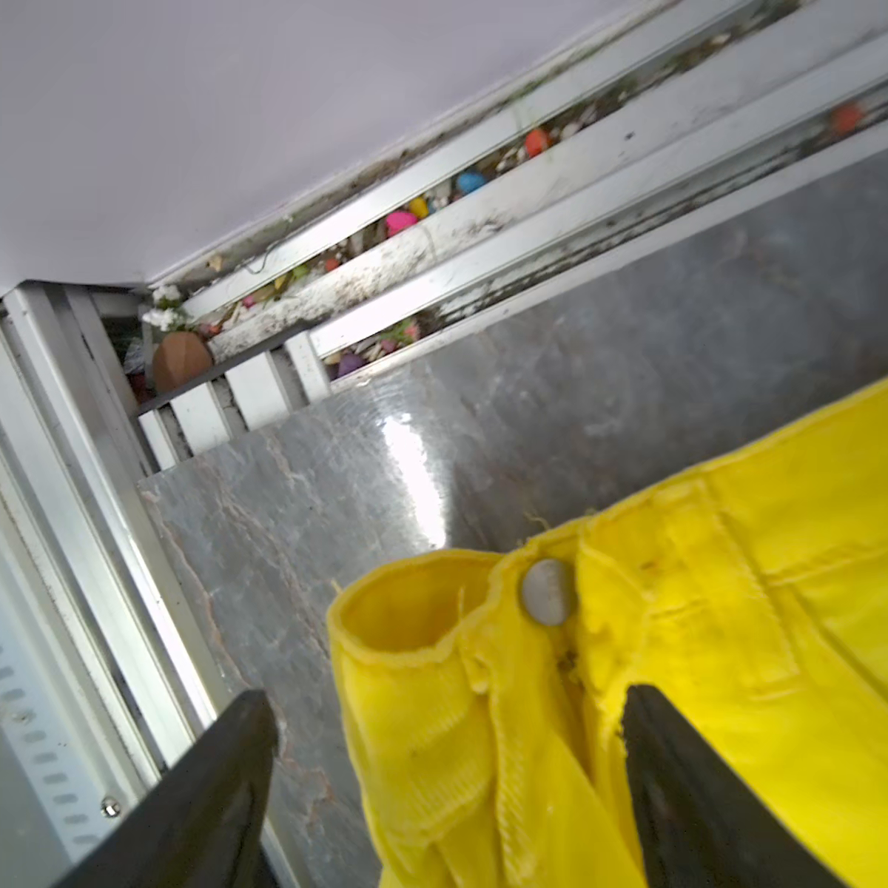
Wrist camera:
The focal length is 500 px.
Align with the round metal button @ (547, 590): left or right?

For the round metal button @ (547, 590), it's right.

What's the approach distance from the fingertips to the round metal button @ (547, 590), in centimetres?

3.9 centimetres along the approach axis.

